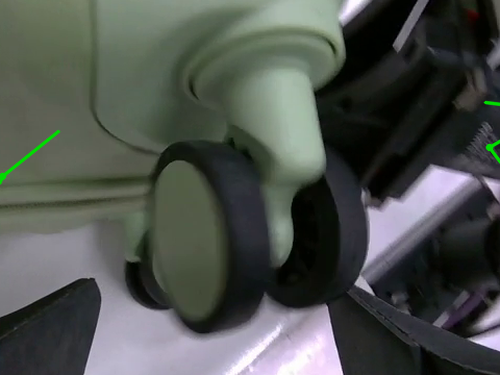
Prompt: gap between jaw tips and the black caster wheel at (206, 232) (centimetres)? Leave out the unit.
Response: 5.7

